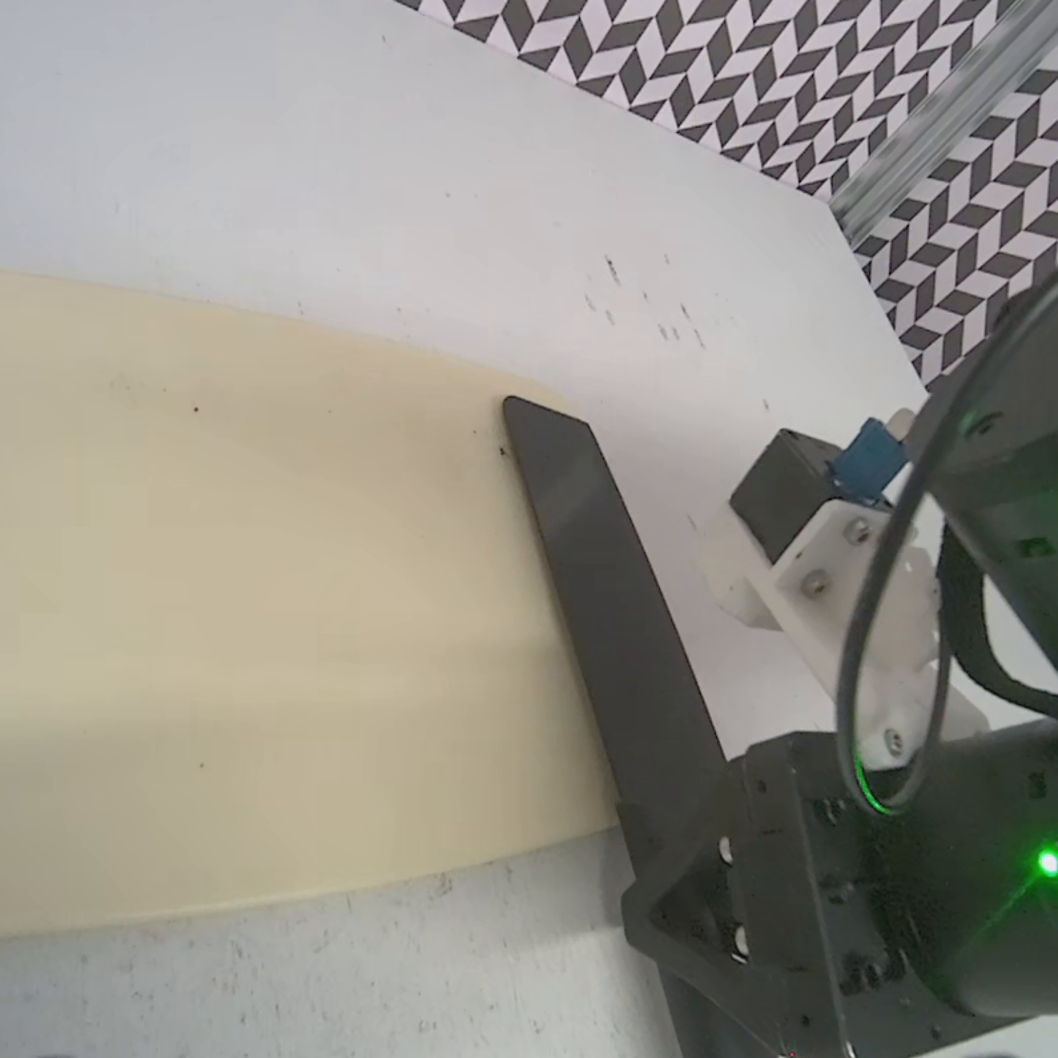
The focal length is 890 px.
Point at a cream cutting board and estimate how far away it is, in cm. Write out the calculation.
Location: (257, 691)
Edges: (125, 291), (198, 910)
Size in pixels = sqrt((198 - 125)^2 + (910 - 291)^2) = 623 px
Real size ≈ 19.8 cm
Depth = focal length * real size / size in pixels = 890 * 19.8 / 623 = 28.3 cm
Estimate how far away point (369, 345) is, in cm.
38.0
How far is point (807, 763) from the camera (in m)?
0.209
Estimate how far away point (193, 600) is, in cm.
27.5
